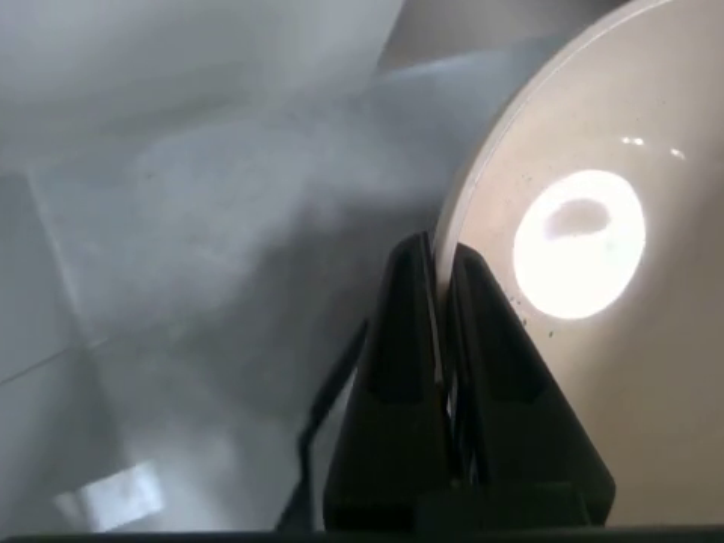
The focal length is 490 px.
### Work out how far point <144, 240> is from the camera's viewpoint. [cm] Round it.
Approximately 69 cm

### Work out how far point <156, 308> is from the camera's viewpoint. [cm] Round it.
Approximately 70 cm

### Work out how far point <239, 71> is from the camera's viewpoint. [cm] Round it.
Approximately 44 cm

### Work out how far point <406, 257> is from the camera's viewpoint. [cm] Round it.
Approximately 11 cm

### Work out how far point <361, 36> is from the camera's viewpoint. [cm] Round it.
Approximately 44 cm

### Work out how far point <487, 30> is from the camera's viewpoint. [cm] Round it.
Approximately 61 cm

